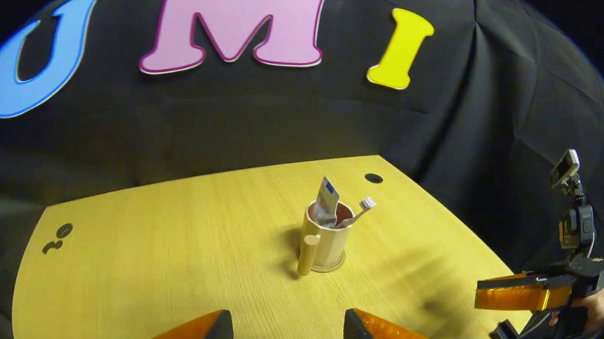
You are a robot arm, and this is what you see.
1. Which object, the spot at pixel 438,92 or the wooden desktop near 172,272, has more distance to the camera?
That would be the spot at pixel 438,92.
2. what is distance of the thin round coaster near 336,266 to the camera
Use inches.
About 14.4 in from the camera.
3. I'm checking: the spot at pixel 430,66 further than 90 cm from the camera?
Nope.
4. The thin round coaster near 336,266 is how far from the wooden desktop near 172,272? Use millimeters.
That's roughly 282 mm.
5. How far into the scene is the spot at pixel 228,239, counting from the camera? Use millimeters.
That's 400 mm.
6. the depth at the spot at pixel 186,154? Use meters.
0.517 m from the camera.
